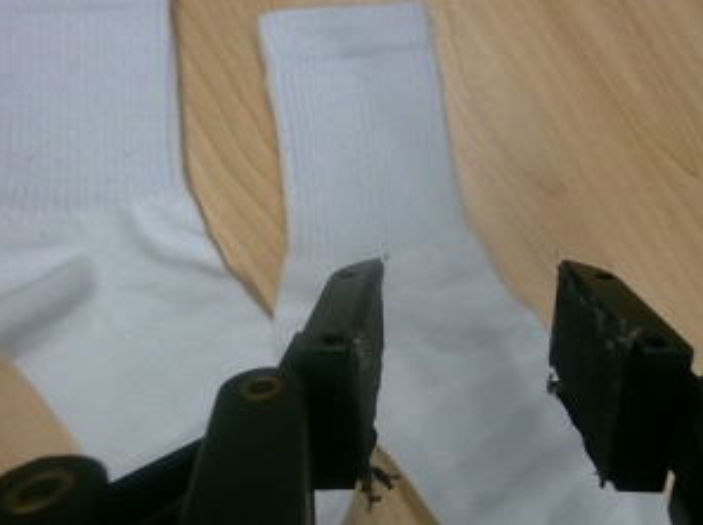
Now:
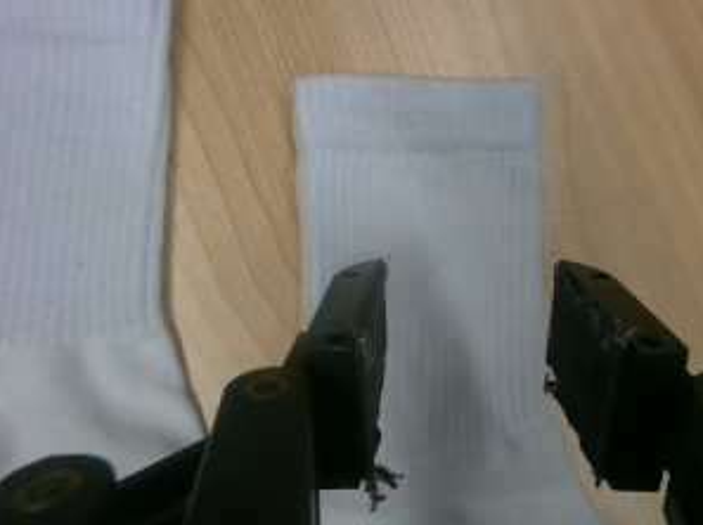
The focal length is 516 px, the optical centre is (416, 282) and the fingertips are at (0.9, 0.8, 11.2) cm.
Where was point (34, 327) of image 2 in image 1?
[100, 198]
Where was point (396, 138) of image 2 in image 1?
[332, 49]
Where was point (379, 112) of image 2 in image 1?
[318, 31]
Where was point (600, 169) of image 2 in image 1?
[481, 58]
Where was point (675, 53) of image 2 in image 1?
out of view
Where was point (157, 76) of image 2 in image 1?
[164, 26]
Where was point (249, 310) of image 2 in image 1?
[246, 178]
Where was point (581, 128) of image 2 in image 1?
[464, 33]
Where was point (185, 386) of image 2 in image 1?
[207, 232]
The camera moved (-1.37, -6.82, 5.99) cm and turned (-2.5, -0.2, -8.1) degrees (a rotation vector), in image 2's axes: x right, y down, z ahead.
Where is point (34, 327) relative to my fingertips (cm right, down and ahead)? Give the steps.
Same point in image 1: (100, 198)
Lens distortion: small
With the camera's turn undone = (100, 198) rotated by (2.5, 0.2, 8.1) degrees = (116, 131)
Shift in y = 131 - 327 = -196 px
Pixels from centre = 131 - 282 = -151 px
Depth = (focal length · move down - pixels from centre · move ahead) / shift = (516 · (-6.82) - (-151) · 5.99) / (-196) = (-3519.12 - (-904.49)) / (-196) = -2614.63 / (-196) = 13.3 cm
Right of the camera ≈ -10.0 cm
Down from the camera ≈ 1.2 cm
Offset = (right, down, depth) - fingertips = (-10.0, 1.2, 13.3) - (0.9, 0.8, 11.2) = (-10.9, 0.4, 2.1) cm
Between the fingers? no
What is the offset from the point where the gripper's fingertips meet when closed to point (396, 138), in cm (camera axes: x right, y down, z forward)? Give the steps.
Same point in image 1: (332, 49)
Lens distortion: small
With the camera's turn undone = (332, 49) rotated by (2.5, 0.2, 8.1) degrees = (368, 12)
Shift in y = 12 - 138 = -126 px
Pixels from centre = 12 - 282 = -270 px
Depth = (focal length · move down - pixels from centre · move ahead) / shift = (516 · (-6.82) - (-270) · 5.99) / (-126) = (-3519.12 - (-1617.3)) / (-126) = -1901.82 / (-126) = 15.1 cm
Right of the camera = (x - centre x) · depth / focal length = (396 - 416) · 15.1 / 516 = -0.6 cm
Down from the camera = (y - centre y) · depth / focal length = (138 - 282) · 15.1 / 516 = -4.2 cm
Offset = (right, down, depth) - fingertips = (-0.6, -4.2, 15.1) - (0.9, 0.8, 11.2) = (-1.5, -5.0, 3.9) cm
Between the fingers? no
